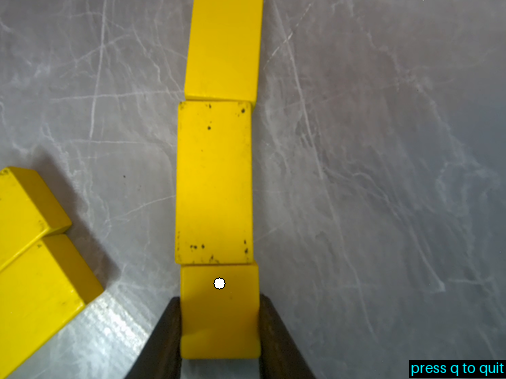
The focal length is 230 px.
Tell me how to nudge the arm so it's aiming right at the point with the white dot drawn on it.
1 mm to the left and 15 mm up.
